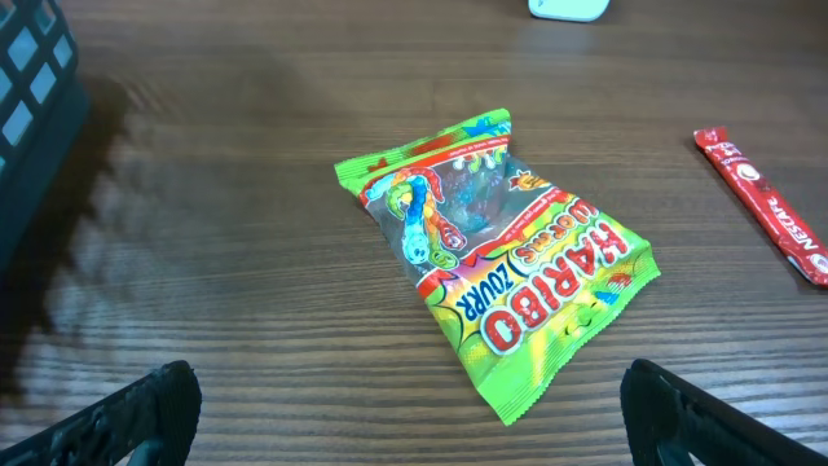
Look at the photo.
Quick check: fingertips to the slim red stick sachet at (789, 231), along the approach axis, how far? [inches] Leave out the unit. 8.1
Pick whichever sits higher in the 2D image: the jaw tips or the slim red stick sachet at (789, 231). the slim red stick sachet at (789, 231)
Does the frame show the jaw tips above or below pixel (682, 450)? above
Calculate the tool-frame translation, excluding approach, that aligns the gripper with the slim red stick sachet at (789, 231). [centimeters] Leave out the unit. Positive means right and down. (27.7, 6.1)
